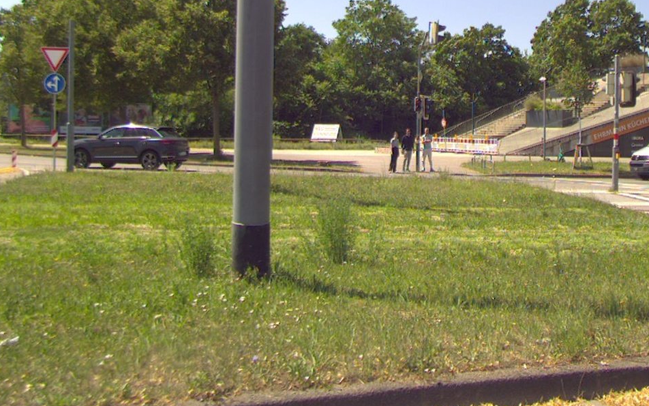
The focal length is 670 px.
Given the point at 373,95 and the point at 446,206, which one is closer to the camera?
the point at 446,206

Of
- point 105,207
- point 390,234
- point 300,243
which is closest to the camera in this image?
point 300,243

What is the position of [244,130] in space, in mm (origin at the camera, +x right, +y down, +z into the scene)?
(-7084, -6263, 61069)

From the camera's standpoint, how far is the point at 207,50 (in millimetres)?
33773

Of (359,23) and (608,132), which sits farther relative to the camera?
(359,23)

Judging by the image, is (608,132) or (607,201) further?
(608,132)

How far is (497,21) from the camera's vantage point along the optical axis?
73.0 metres

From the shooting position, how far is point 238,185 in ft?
46.0

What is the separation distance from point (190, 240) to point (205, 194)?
5.72m

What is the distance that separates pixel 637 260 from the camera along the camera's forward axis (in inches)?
297

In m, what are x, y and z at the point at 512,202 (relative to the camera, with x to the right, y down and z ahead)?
(3.87, -0.01, 13.49)

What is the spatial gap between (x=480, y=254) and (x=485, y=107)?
2472 inches

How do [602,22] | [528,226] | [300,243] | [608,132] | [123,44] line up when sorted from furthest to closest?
[602,22]
[608,132]
[123,44]
[528,226]
[300,243]

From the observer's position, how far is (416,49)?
2770 inches

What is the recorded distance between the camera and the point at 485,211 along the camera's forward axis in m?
11.7

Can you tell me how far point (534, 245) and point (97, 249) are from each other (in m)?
5.04

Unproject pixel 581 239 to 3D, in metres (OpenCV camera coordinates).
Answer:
(3.48, 0.49, 8.86)

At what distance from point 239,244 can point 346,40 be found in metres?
68.7

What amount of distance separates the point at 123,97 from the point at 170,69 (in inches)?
236

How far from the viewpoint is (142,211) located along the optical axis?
10429 millimetres

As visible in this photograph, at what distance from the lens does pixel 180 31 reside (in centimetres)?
3413

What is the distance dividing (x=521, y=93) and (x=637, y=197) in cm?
5929

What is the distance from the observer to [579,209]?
1234 cm
